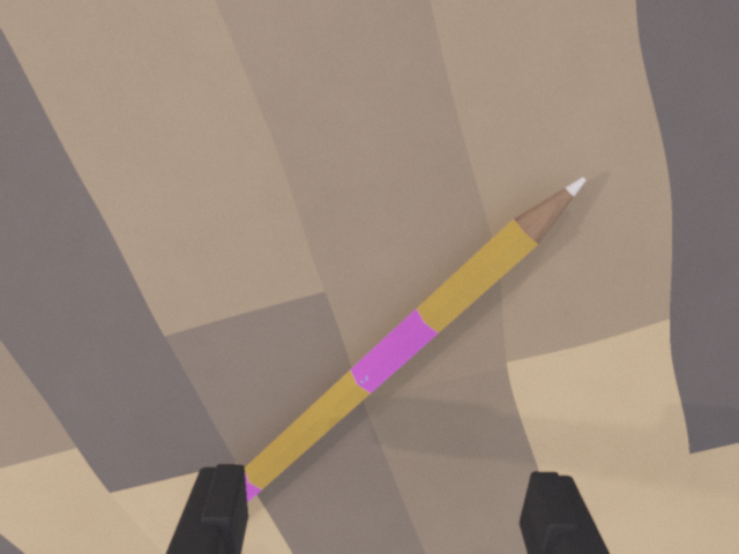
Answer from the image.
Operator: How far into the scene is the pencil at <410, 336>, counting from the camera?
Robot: Estimated at 140 mm.
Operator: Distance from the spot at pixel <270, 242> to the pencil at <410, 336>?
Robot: About 40 mm, straight-line.
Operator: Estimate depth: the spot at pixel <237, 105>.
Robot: Estimated at 121 mm.
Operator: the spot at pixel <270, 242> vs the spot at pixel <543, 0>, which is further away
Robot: That would be the spot at pixel <270, 242>.
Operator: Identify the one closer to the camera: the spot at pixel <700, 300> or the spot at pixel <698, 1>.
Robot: Looks like the spot at pixel <698, 1>.
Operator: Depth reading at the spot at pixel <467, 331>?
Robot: Roughly 150 mm.
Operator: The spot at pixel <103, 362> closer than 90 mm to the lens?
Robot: no
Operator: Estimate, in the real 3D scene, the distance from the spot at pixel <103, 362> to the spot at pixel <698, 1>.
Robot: Looks like 158 mm.
